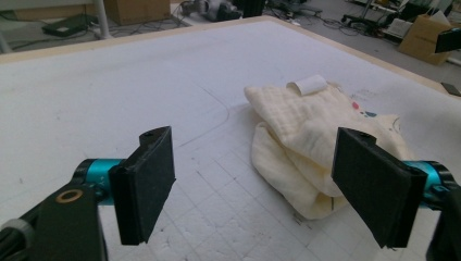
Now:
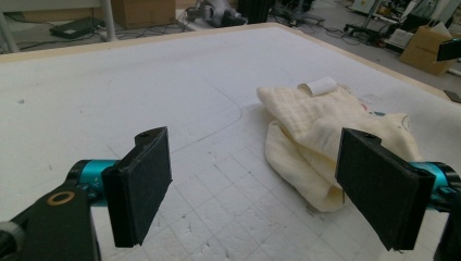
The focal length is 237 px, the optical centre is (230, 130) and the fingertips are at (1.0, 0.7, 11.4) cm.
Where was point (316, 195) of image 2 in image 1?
[304, 202]
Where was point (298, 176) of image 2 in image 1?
[284, 182]
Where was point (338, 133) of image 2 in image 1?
[326, 136]
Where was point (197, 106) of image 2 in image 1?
[182, 108]
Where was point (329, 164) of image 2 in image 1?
[317, 169]
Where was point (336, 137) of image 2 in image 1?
[323, 141]
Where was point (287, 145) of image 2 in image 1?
[274, 148]
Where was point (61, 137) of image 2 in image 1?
[35, 147]
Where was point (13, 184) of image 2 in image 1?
out of view
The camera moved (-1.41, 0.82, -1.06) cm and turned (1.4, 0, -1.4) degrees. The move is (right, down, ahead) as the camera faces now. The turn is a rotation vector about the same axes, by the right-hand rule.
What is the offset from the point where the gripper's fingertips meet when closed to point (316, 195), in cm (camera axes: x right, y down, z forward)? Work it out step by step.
Match in image 1: (304, 202)
Lens distortion: small
Corrected for the turn = (304, 202) rotated by (-1.4, 0, 1.4) degrees = (303, 210)
Parallax in y = 210 − 195 = 15 px
Pixels from centre = 210 − 130 = 80 px
Depth = (focal length × move down − pixels from centre × move ahead) ÷ parallax = (237 × 0.82 − 80 × (-1.06)) ÷ 15 = (194.34 − (-84.8)) ÷ 15 = 279.14 ÷ 15 = 18.6 cm
Right of the camera = (x − centre x) × depth ÷ focal length = (316 − 230) × 18.6 ÷ 237 = 6.7 cm
Down from the camera = (y − centre y) × depth ÷ focal length = (195 − 130) × 18.6 ÷ 237 = 5.1 cm
From the fingertips = (right, down, depth) − fingertips = (6.7, 5.1, 18.6) − (1.0, 0.7, 11.4) = (5.7, 4.4, 7.2) cm
Between the fingers? no
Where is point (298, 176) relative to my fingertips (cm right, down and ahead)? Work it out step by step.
Match in image 1: (284, 182)
Lens distortion: small
Corrected for the turn = (284, 182) rotated by (-1.4, 0, 1.4) degrees = (283, 189)
Parallax in x = 283 − 298 = -15 px
Pixels from centre = 283 − 230 = 53 px
Depth = (focal length × move right − pixels from centre × move ahead) ÷ parallax = (237 × (-1.41) − 53 × (-1.06)) ÷ (-15) = (-334.17 − (-56.18)) ÷ (-15) = -277.99 ÷ (-15) = 18.5 cm
Right of the camera = (x − centre x) × depth ÷ focal length = (298 − 230) × 18.5 ÷ 237 = 5.3 cm
Down from the camera = (y − centre y) × depth ÷ focal length = (176 − 130) × 18.5 ÷ 237 = 3.6 cm
From the fingertips = (right, down, depth) − fingertips = (5.3, 3.6, 18.5) − (1.0, 0.7, 11.4) = (4.3, 2.9, 7.1) cm
Between the fingers? no
